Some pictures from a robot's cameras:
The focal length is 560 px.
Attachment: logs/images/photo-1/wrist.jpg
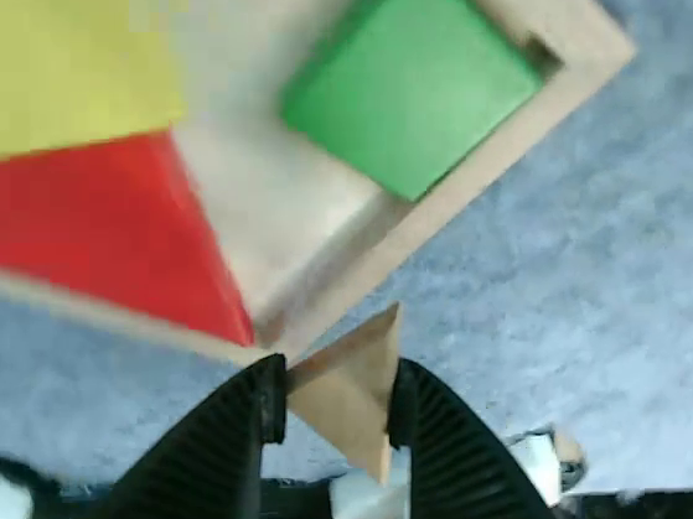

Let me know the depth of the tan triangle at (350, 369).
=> 0.11 m
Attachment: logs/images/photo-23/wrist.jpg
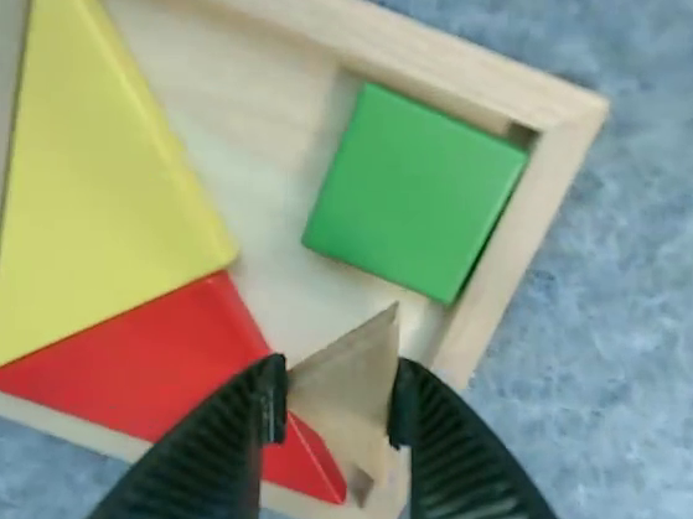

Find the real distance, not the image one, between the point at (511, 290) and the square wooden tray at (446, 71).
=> 0.05 m
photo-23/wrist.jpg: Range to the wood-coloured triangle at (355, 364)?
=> 0.11 m
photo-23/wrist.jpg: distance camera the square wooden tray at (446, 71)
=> 0.11 m
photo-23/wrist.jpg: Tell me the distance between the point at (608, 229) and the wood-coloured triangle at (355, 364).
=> 0.06 m
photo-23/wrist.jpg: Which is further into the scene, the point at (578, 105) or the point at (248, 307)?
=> the point at (248, 307)
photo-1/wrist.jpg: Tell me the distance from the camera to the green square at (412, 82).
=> 0.10 m
